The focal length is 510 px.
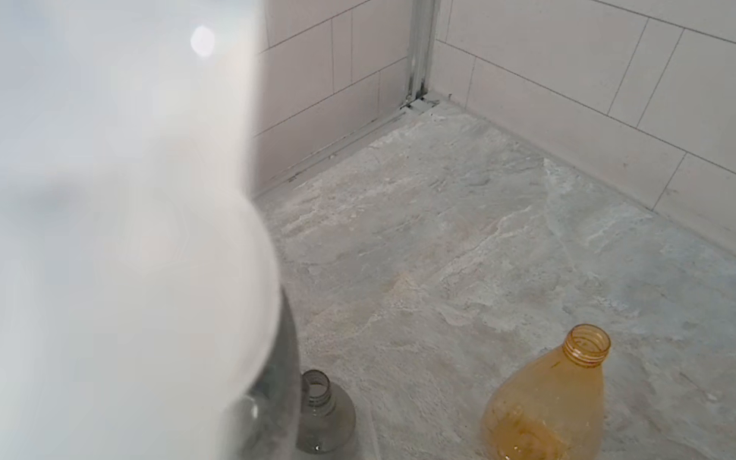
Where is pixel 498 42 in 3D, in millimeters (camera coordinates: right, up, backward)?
(175, 255, -859)

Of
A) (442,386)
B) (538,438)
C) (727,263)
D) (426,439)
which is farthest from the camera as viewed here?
(727,263)

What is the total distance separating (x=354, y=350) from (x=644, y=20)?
1.575 feet

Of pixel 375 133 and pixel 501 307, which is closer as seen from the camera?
pixel 501 307

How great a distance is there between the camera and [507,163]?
84.2cm

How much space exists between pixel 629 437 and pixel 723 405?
9.6 centimetres

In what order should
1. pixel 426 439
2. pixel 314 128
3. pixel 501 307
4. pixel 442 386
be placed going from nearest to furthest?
pixel 426 439
pixel 442 386
pixel 501 307
pixel 314 128

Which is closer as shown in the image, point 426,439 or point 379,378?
point 426,439

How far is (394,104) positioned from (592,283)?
0.452 meters

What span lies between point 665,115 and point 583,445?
412mm

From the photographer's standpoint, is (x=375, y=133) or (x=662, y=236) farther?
(x=375, y=133)

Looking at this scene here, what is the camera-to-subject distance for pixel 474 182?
2.681ft

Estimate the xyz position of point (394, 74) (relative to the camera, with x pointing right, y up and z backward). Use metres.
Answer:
(0.033, 0.249, -0.953)

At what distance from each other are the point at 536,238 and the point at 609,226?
88mm

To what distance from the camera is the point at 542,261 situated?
0.723 metres

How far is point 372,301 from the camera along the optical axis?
2.209 ft

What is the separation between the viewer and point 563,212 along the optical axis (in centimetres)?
77.8

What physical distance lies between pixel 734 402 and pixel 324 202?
1.595ft

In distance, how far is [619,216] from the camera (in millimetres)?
773

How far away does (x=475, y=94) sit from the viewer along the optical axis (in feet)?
3.058

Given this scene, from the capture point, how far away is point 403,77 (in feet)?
3.183

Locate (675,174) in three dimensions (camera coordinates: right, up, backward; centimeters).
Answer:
(35.7, 6.0, -77.2)

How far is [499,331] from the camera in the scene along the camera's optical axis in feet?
2.149
